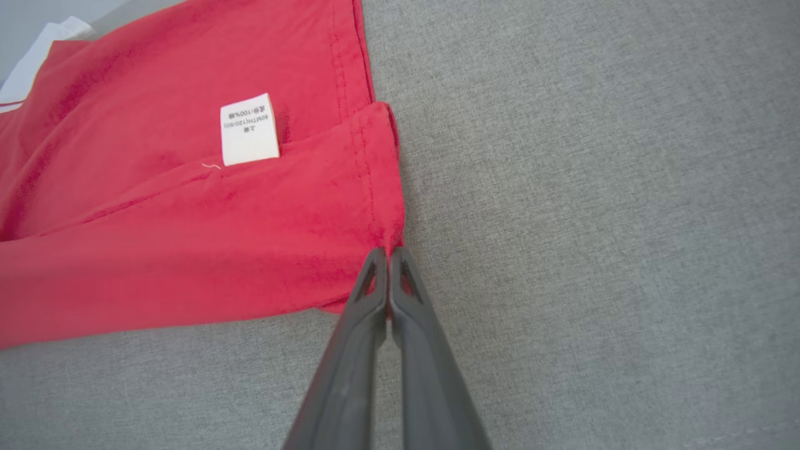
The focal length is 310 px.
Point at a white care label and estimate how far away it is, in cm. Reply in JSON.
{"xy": [245, 116], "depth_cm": 14.8}
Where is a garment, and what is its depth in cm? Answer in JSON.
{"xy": [157, 238], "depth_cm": 15.3}
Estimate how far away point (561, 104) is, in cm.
13.7
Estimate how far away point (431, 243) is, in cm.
13.5
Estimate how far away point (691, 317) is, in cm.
11.1
